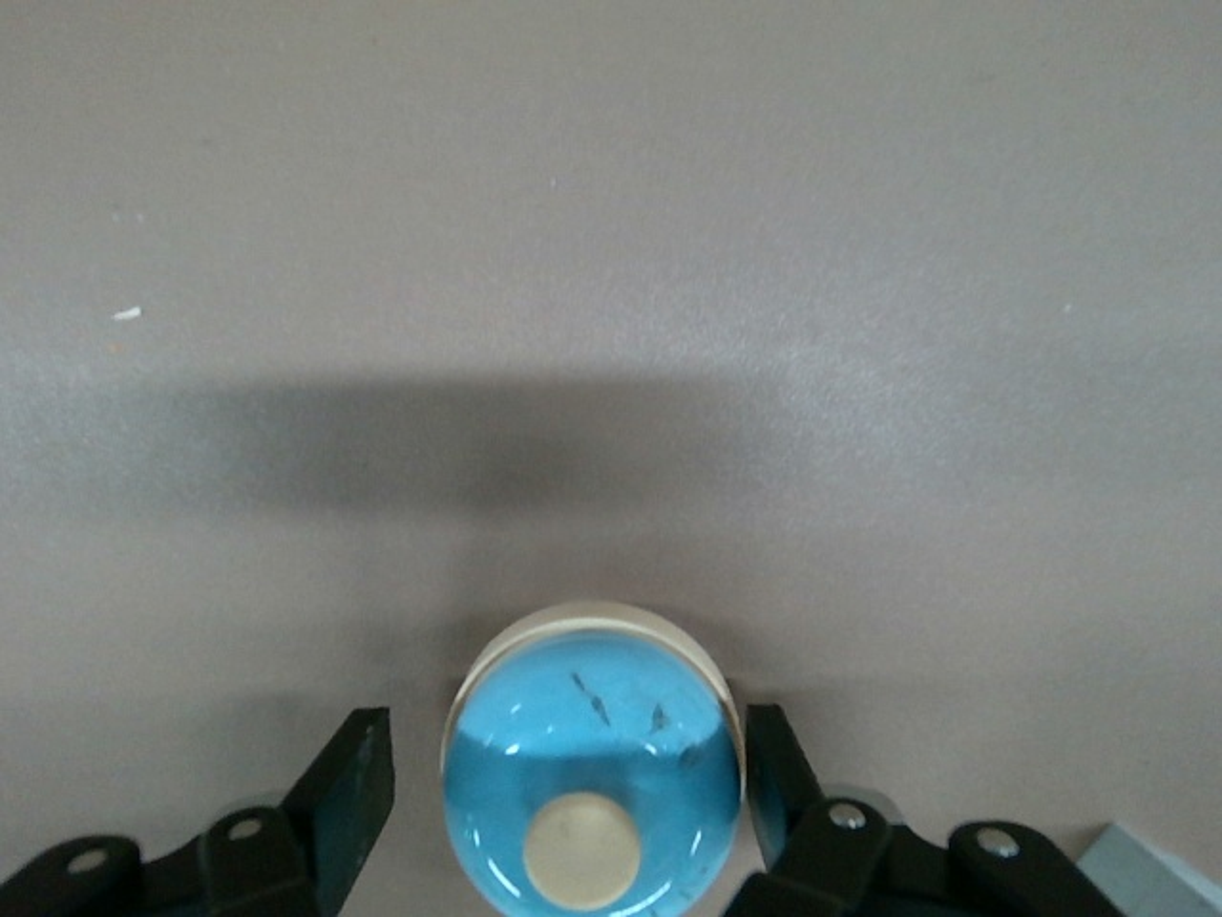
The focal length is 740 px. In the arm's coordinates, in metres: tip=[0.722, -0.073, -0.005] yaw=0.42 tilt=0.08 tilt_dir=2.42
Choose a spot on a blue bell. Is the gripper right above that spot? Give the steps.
Blue bell: pixel (592, 776)
Where the gripper would land: (566, 730)
Gap right in the picture: about 0.007 m
Gap up in the picture: about 0.007 m (measured parallel to the ground, though from here the point appears below the landing spot)
Picture right, in the arm's axes = (cos(yaw), sin(yaw)) = (cos(0.42), sin(0.42)) = (0.913, 0.408)
Picture up, in the arm's axes = (-sin(yaw), cos(yaw)) = (-0.408, 0.913)
Move = gap right * picture right + gap up * picture up = 0.007 * (0.913, 0.408) + 0.007 * (-0.408, 0.913) = (0.004, 0.009) m
New position = tip + move = (0.722, -0.073) + (0.004, 0.009) = (0.726, -0.064) m
Length of the move = sqrt(0.004^2 + 0.009^2) = 0.010 m
Lined up (within 0.02 m)? 0.010 < 0.02, so yes
